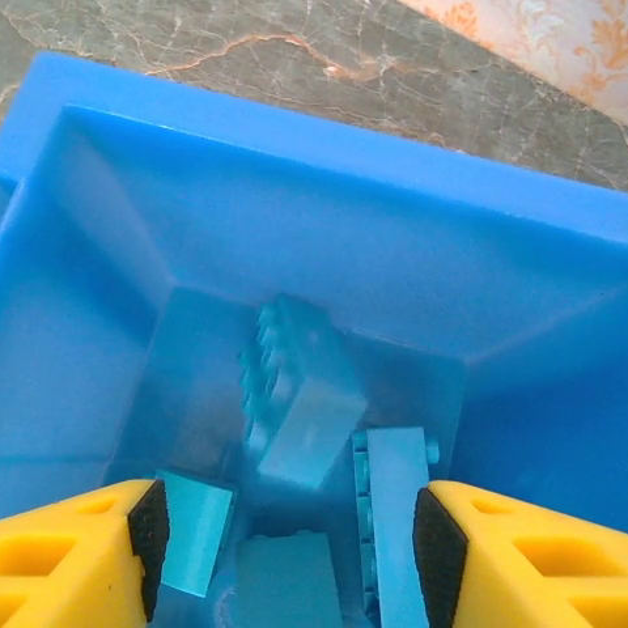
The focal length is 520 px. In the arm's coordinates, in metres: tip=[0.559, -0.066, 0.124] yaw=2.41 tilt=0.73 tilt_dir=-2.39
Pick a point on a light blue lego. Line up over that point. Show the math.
Light blue lego: at (196, 504)
Going straight down, the gripper lands at: (275, 484)
Gap right in the image ≈ -0.025 m
Gap up in the image ≈ -0.005 m
Image right, in the arm's axes = (cos(yaw), sin(yaw)) = (cos(2.41), sin(2.41)) = (-0.744, 0.668)
Image up, in the arm's axes = (-sin(yaw), cos(yaw)) = (-0.668, -0.744)
Move = gap right × image right + gap up × image up = -0.025 × (-0.744, 0.668) + (-0.005) × (-0.668, -0.744) = (0.022, -0.013) m
Target = tip + move = (0.559, -0.066) + (0.022, -0.013) = (0.581, -0.079) m
Distance to move = √(0.022² + (-0.013)²) = 0.026 m
Lined up before the move (within 0.02 m)? 0.026 ≥ 0.02, so no
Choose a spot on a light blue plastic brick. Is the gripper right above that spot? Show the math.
Light blue plastic brick: at (287, 589)
Going straight down, the gripper lands at: (275, 484)
Gap right in the image ≈ 0.003 m
Gap up in the image ≈ -0.029 m
Image right, in the arm's axes = (cos(yaw), sin(yaw)) = (cos(2.41), sin(2.41)) = (-0.744, 0.668)
Image up, in the arm's axes = (-sin(yaw), cos(yaw)) = (-0.668, -0.744)
Move = gap right × image right + gap up × image up = 0.003 × (-0.744, 0.668) + (-0.029) × (-0.668, -0.744) = (0.017, 0.024) m
Target = tip + move = (0.559, -0.066) + (0.017, 0.024) = (0.576, -0.042) m
Distance to move = √(0.017² + 0.024²) = 0.029 m
Lined up (within 0.02 m)? 0.029 ≥ 0.02, so no
